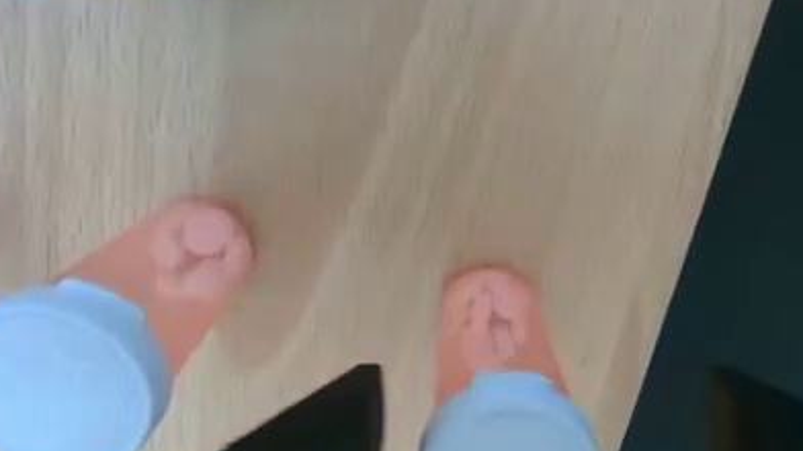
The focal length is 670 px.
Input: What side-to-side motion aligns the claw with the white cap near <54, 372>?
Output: 6.3 centimeters to the left.
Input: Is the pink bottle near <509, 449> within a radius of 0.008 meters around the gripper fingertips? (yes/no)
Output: No.
